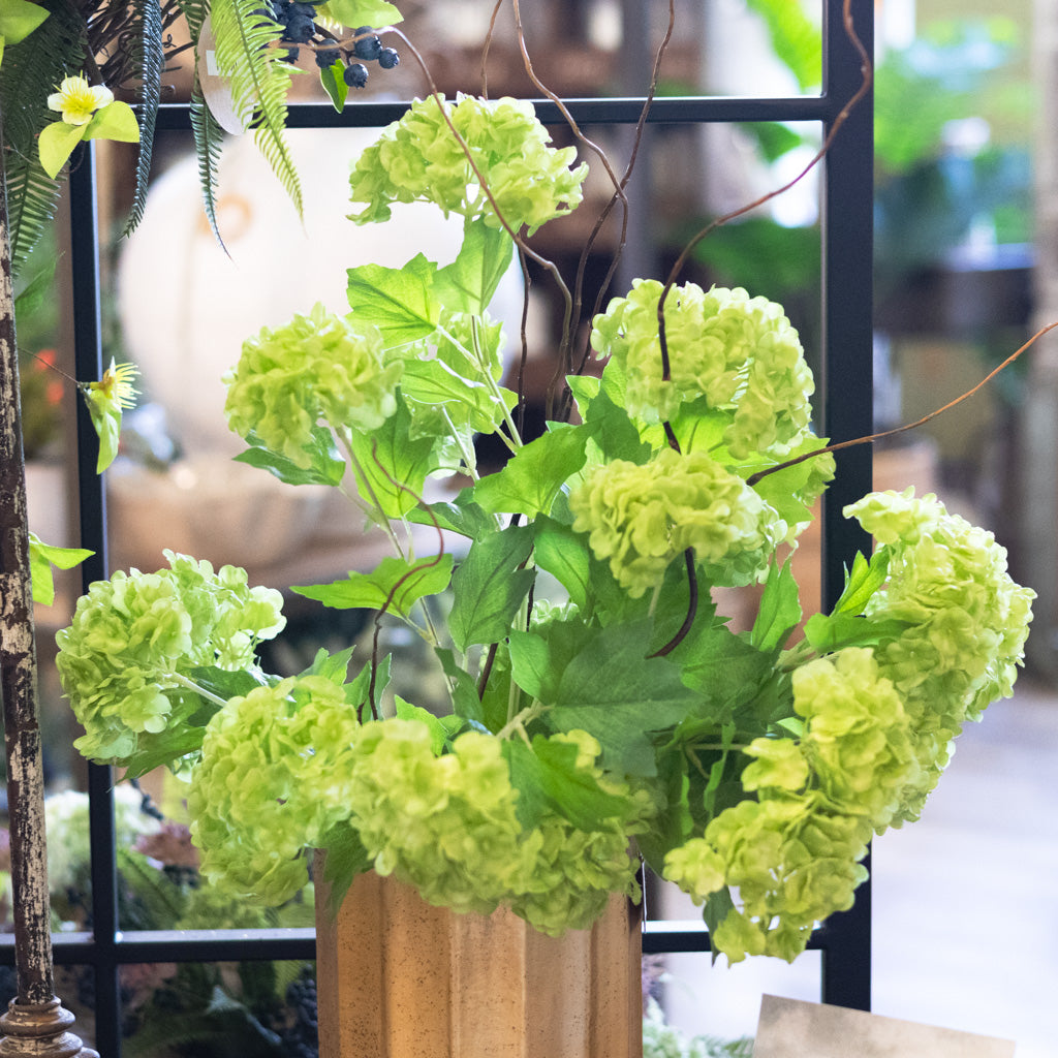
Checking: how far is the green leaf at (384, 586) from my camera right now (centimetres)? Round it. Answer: 111
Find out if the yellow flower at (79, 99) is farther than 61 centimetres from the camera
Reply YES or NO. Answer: YES.
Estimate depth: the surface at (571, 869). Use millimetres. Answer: 1066
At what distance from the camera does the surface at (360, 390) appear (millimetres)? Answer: 1043
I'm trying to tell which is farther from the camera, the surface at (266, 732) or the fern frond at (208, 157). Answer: fern frond at (208, 157)
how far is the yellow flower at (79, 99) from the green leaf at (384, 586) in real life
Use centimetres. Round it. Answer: 36
